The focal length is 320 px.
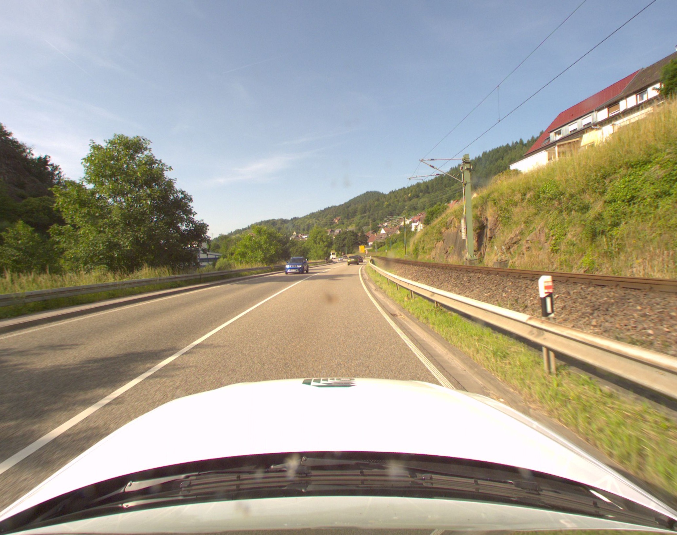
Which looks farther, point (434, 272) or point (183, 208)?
point (183, 208)

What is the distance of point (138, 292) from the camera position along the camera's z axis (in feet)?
42.3

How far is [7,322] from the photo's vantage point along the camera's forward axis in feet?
21.0

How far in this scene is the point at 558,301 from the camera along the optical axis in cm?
638

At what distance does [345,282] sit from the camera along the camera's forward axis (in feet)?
57.7

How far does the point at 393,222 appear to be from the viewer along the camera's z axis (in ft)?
191

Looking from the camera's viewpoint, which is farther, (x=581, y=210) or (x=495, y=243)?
(x=495, y=243)

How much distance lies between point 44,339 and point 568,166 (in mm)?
20090

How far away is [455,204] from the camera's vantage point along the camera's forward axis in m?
29.7

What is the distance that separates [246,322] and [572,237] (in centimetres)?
1325

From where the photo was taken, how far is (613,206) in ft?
39.4

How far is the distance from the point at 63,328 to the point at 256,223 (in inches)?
1235

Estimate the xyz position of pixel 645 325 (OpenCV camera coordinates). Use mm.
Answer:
(4099, 758, 4521)

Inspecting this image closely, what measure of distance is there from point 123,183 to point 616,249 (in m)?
22.1

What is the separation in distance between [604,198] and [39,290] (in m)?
19.2

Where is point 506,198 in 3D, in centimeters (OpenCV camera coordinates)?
(1061, -434, 2074)

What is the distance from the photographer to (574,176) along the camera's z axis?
14395 millimetres

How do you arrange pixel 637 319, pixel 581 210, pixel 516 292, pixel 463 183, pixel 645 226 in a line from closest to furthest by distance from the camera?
pixel 637 319 < pixel 516 292 < pixel 645 226 < pixel 581 210 < pixel 463 183

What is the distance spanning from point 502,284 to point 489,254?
13479 mm

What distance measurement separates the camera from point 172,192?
17.4 metres

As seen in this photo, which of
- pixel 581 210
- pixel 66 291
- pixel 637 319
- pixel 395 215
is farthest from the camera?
pixel 395 215

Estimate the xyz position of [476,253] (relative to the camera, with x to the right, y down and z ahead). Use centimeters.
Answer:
(1026, -104, 2445)

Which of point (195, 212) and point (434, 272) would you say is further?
point (195, 212)
